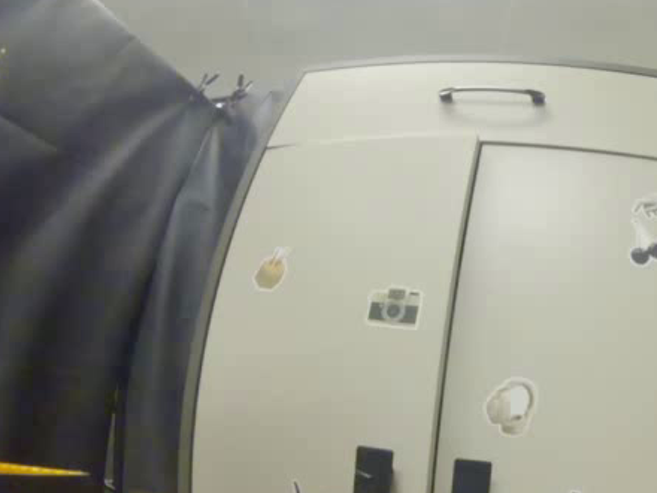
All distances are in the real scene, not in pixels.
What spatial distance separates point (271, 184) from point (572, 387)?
384 mm

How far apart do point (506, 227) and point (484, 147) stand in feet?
0.38

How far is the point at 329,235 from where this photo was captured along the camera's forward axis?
0.46m

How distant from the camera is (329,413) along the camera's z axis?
0.38 meters

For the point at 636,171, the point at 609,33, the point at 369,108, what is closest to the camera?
the point at 636,171

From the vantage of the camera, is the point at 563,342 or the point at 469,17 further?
the point at 469,17

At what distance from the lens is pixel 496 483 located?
0.984ft

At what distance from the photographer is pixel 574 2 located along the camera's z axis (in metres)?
1.55

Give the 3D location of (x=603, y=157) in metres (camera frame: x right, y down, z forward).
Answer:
(0.256, -0.113, 0.412)

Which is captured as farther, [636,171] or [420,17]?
[420,17]

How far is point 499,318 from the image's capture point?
363mm

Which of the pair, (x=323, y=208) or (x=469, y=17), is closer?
(x=323, y=208)

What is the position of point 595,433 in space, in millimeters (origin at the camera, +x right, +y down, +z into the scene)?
(196, 159, 291)

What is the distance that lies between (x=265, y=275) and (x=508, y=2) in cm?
178.4

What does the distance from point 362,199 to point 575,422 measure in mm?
303

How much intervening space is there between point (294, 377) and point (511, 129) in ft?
1.15

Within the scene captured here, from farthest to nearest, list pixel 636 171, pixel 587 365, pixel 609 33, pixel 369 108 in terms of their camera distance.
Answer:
pixel 609 33 → pixel 369 108 → pixel 636 171 → pixel 587 365

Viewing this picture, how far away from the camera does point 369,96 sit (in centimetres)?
56.4

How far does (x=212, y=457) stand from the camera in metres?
0.41

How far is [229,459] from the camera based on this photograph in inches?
15.78

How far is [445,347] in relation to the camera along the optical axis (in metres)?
0.37

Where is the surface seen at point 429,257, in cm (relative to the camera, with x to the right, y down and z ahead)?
(8.7, 1.1, 40.9)

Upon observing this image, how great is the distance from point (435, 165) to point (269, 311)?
22.1cm
